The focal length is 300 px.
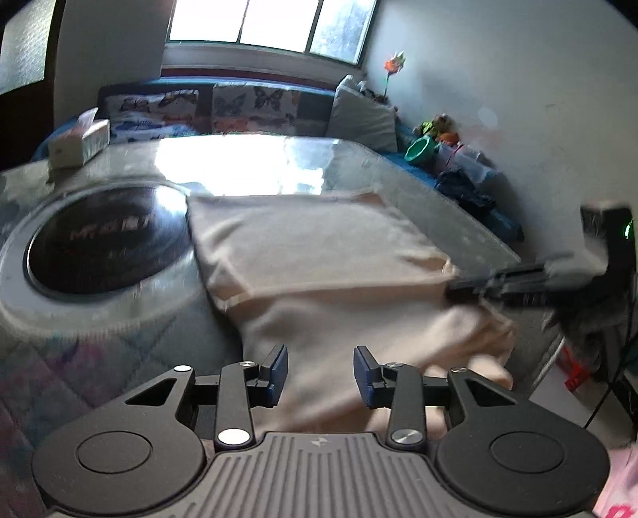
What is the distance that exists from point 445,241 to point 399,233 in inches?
3.64

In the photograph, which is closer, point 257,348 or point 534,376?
point 257,348

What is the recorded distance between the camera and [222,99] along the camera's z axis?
1.549 metres

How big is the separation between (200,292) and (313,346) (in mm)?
109

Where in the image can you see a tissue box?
(80,144)

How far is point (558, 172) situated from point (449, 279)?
6.249 feet

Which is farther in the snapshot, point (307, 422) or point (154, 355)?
point (154, 355)

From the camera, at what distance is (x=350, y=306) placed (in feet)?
0.777

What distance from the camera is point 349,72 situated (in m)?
2.560

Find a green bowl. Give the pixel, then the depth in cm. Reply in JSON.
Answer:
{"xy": [421, 150], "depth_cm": 196.7}

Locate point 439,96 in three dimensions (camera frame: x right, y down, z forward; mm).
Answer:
(991, -1539, 1995)

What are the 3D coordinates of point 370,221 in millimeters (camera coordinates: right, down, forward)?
(66, -78, 388)

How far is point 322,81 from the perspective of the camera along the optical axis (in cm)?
245.0

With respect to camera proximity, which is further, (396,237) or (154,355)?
(396,237)

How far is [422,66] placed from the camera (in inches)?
79.42

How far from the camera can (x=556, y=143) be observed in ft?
4.313

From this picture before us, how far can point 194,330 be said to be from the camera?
0.203m

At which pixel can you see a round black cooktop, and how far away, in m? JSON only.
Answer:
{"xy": [104, 239], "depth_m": 0.255}

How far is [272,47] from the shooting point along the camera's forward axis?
2.146 m

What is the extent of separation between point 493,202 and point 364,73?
7.136 ft

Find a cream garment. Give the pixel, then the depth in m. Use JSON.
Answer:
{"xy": [319, 247], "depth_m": 0.312}
